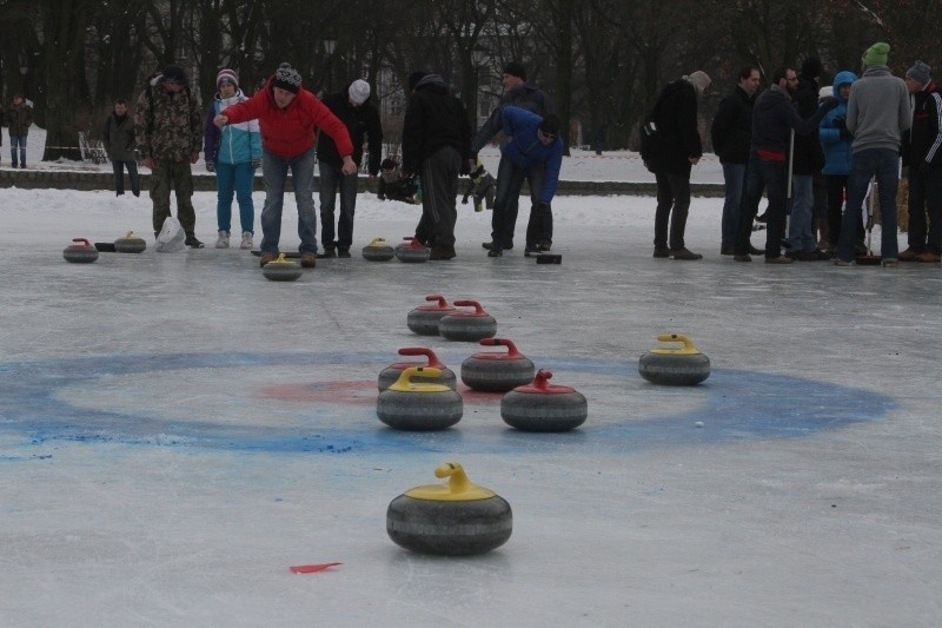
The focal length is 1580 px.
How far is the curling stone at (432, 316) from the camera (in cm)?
844.5
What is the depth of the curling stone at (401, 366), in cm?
588.5
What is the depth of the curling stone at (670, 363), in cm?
667.2
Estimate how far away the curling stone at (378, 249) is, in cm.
1432.0
